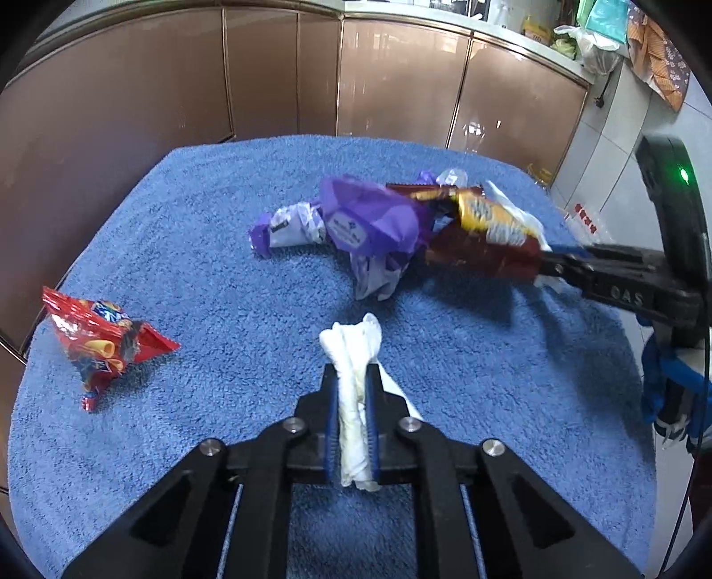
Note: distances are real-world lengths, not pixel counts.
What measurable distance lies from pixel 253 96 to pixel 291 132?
23.0 cm

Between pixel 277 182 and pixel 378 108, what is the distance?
850 mm

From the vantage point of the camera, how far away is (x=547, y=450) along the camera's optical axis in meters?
0.120

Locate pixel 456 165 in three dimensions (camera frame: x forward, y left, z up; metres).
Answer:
(0.313, -0.137, 0.177)

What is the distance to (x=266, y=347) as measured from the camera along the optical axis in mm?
154

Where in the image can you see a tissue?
[354, 356]

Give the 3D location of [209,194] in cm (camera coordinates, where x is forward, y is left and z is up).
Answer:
(24.5, 15.0, 11.0)

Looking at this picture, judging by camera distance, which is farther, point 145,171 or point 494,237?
point 145,171

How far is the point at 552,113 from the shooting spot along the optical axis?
0.592 metres

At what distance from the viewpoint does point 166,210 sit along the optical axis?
0.230 meters

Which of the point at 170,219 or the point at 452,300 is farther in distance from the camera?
the point at 170,219

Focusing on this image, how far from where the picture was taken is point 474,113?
0.731m

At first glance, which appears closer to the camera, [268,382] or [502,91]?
[268,382]

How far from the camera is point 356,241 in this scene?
0.436 feet

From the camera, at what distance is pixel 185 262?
0.189m

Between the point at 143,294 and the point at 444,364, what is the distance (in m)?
0.222

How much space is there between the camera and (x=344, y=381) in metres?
0.109

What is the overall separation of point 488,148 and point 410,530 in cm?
109.4
